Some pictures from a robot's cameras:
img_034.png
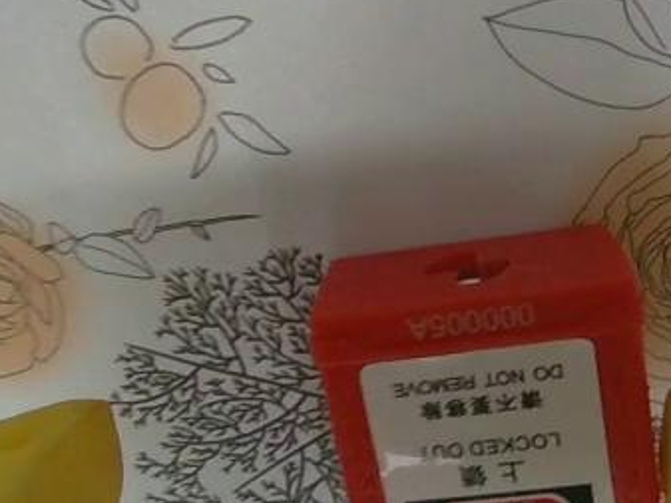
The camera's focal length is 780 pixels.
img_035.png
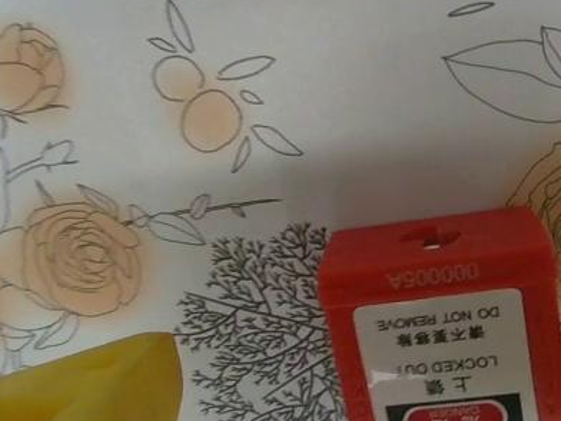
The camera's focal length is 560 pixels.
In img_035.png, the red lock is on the right.
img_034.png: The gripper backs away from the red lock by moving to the left.
